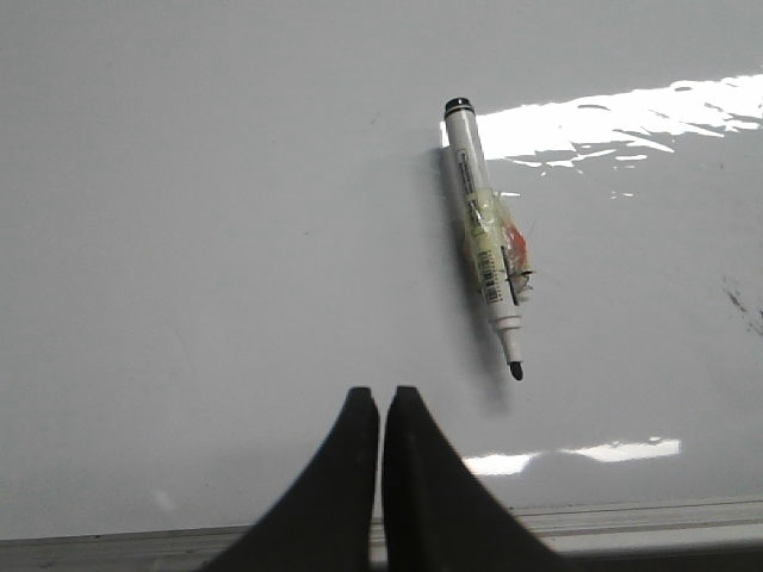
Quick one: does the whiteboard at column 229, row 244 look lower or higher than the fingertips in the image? Higher
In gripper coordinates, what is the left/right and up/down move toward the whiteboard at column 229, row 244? 7.3cm to the left, then 2.2cm down
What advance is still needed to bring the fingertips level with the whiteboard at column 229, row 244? 17.9cm
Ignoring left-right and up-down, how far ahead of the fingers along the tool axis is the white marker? 14.7cm
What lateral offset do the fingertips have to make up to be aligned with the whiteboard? 7.3cm to the left
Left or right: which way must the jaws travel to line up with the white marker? Right
